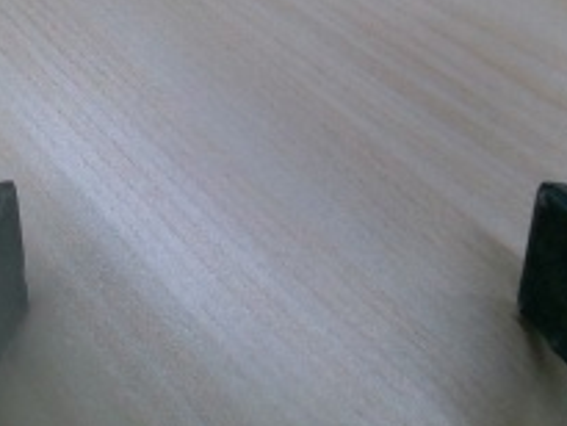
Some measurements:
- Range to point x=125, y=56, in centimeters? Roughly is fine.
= 12
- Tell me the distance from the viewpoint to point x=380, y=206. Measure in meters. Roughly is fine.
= 0.11
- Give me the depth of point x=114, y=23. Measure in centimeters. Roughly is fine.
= 13
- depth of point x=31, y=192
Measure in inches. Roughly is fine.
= 4
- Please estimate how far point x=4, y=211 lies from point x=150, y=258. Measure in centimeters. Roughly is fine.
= 3
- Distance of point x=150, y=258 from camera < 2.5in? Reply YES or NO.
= NO
